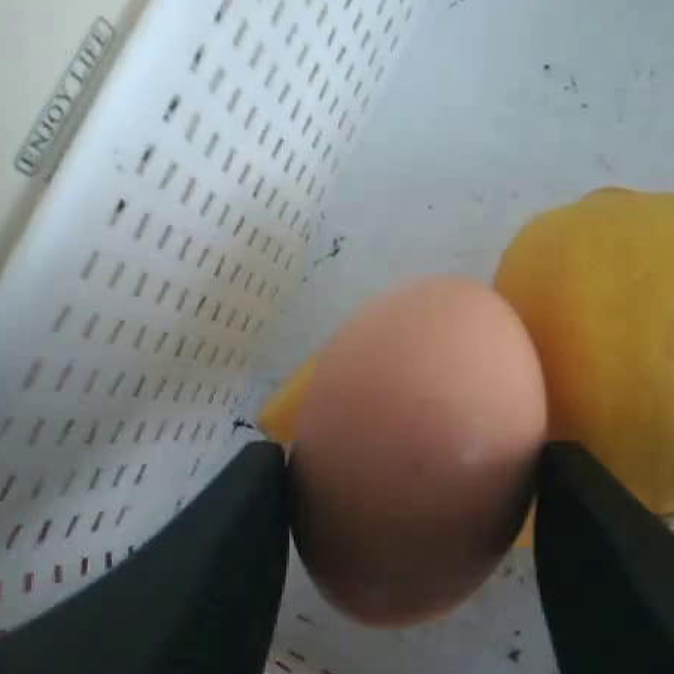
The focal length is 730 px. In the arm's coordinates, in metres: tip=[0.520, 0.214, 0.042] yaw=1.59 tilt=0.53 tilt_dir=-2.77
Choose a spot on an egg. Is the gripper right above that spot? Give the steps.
Egg: pixel (419, 397)
Where the gripper would land: (405, 486)
Gap right in the picture ≈ 0.005 m
Gap up in the picture ≈ 0.014 m
Picture right, in the arm's axes = (cos(yaw), sin(yaw)) = (cos(1.59), sin(1.59)) = (-0.019, 1.000)
Picture up, in the arm's axes = (-sin(yaw), cos(yaw)) = (-1.000, -0.019)
Move = gap right · picture right + gap up · picture up = 0.005 · (-0.019, 1.000) + 0.014 · (-1.000, -0.019) = (-0.014, 0.005) m
New position = tip + move = (0.520, 0.214) + (-0.014, 0.005) = (0.506, 0.219) m
Distance to move = √((-0.014)² + 0.005²) = 0.015 m
Lined up (within 0.02 m)? 0.015 < 0.02, so yes
